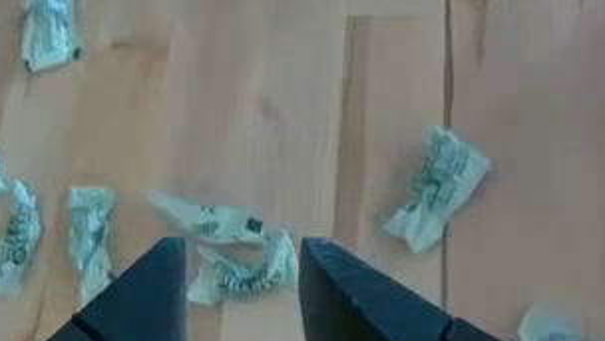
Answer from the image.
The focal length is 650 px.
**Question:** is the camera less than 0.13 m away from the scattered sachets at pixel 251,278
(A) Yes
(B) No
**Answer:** B

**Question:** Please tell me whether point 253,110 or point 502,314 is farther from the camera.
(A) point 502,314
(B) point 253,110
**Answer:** B

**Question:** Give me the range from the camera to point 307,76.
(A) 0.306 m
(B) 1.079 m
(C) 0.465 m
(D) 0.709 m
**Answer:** A

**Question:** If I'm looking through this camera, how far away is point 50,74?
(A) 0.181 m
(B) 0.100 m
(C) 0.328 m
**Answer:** C

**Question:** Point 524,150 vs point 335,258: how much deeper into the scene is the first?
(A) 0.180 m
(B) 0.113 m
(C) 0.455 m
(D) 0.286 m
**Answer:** A

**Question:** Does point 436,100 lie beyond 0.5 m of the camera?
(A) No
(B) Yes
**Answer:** A

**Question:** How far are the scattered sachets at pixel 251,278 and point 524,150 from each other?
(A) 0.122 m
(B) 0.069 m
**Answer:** A

